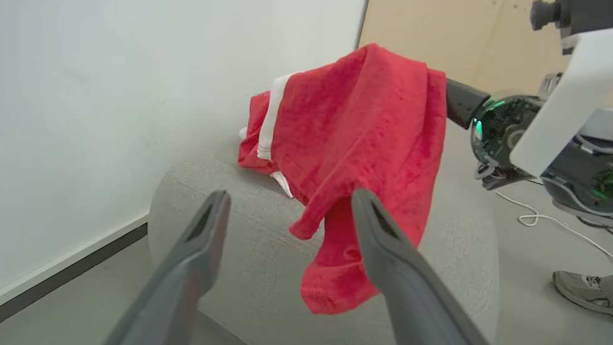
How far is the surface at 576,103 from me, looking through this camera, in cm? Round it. I'd say 16 cm.
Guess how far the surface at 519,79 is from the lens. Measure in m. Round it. Roughly 1.34 m from the viewpoint.
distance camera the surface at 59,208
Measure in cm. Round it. It's roughly 57 cm from the lens.
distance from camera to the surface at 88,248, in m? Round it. Around 0.64 m.
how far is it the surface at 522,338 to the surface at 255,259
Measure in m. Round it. They're about 0.71 m apart.
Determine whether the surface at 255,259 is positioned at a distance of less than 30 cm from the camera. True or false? False
